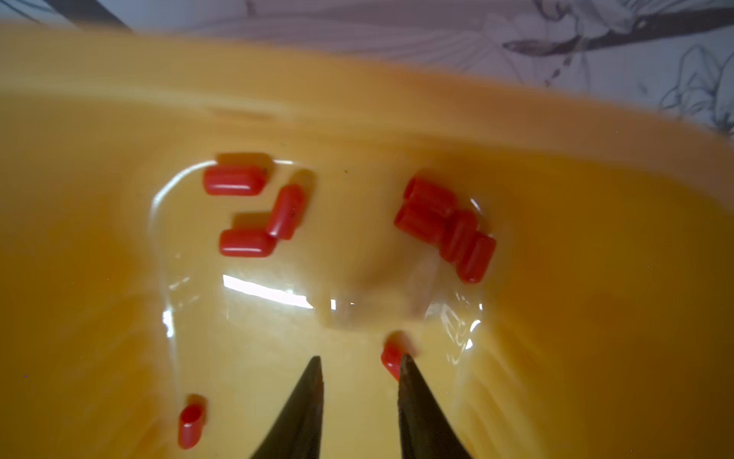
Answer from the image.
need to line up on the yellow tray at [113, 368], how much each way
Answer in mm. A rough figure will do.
Correction is 87mm left and 5mm up.

